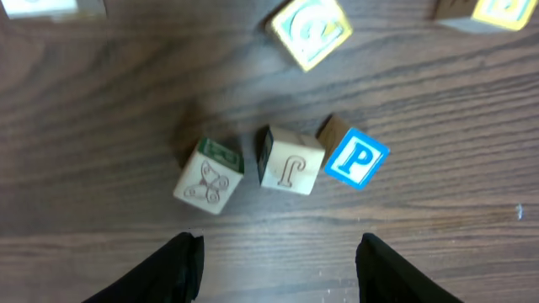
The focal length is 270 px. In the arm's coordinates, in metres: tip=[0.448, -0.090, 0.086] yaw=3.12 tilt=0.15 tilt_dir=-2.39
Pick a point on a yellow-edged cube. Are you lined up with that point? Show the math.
Yellow-edged cube: pixel (311, 30)
Spot straight below the gripper: (255, 163)
Gap right in the picture ≈ 0.025 m
Gap up in the picture ≈ 0.075 m
Picture right, in the arm's axes = (cos(yaw), sin(yaw)) = (cos(3.12), sin(3.12)) = (-1.000, 0.022)
Picture up, in the arm's axes = (-sin(yaw), cos(yaw)) = (-0.022, -1.000)
Move = gap right × picture right + gap up × picture up = 0.025 × (-1.000, 0.022) + 0.075 × (-0.022, -1.000) = (-0.027, -0.074) m
New position = tip + move = (0.448, -0.090) + (-0.027, -0.074) = (0.421, -0.164) m
Distance to move = √((-0.027)² + (-0.074)²) = 0.079 m
Lined up (within 0.02 m)? 0.079 ≥ 0.02, so no
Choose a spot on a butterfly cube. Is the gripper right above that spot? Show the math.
Butterfly cube: pixel (209, 175)
Spot straight below the gripper: (255, 163)
Gap right in the picture ≈ -0.026 m
Gap up in the picture ≈ 0.000 m
Picture right, in the arm's axes = (cos(yaw), sin(yaw)) = (cos(3.12), sin(3.12)) = (-1.000, 0.022)
Picture up, in the arm's axes = (-sin(yaw), cos(yaw)) = (-0.022, -1.000)
Move = gap right × picture right + gap up × picture up = -0.026 × (-1.000, 0.022) + 0.000 × (-0.022, -1.000) = (0.026, -0.001) m
New position = tip + move = (0.448, -0.090) + (0.026, -0.001) = (0.474, -0.091) m
Distance to move = √(0.026² + (-0.001)²) = 0.026 m
Lined up (within 0.02 m)? 0.026 ≥ 0.02, so no
